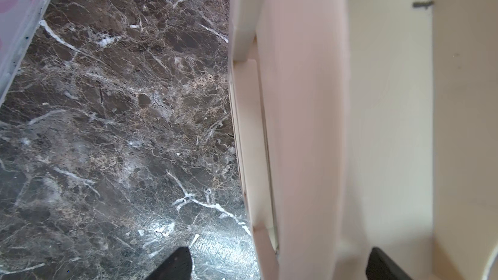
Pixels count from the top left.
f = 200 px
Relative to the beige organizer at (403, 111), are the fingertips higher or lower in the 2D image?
lower
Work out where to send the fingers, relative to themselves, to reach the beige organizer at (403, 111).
right: 6.1 cm, then up: 5.7 cm, then forward: 3.2 cm
